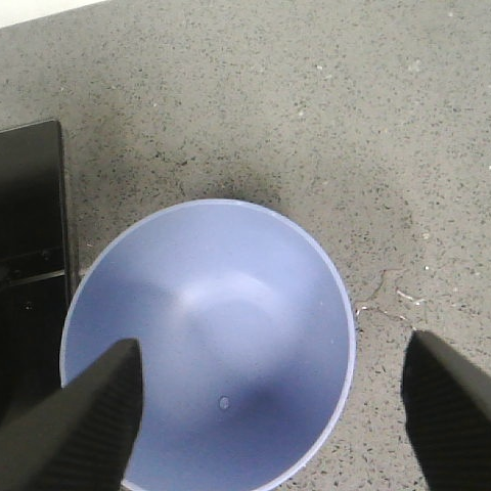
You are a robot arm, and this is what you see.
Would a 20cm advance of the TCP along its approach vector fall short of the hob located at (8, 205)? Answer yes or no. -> Yes.
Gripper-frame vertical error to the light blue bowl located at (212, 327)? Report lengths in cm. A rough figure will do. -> Down by 9cm.
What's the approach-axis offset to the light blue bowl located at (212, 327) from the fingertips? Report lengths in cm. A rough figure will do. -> 18cm.
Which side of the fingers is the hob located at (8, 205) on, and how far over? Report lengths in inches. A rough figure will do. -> Left by 8in.
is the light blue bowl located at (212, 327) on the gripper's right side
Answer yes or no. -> No.
